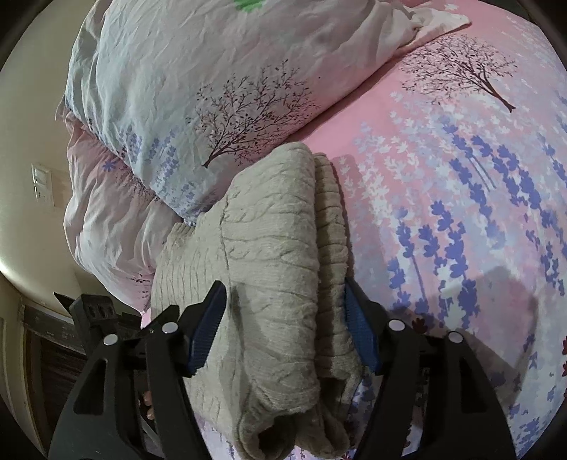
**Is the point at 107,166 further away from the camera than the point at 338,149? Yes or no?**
yes

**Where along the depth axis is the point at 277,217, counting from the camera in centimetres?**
about 11.4 cm

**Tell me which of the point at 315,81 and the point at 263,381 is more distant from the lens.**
the point at 315,81

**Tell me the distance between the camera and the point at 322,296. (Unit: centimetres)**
about 10.8 cm

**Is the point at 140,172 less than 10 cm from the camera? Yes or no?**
no

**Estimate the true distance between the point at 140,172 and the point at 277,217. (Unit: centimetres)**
about 24.8 cm

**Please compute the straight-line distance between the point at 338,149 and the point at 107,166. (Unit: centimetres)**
about 36.8 cm

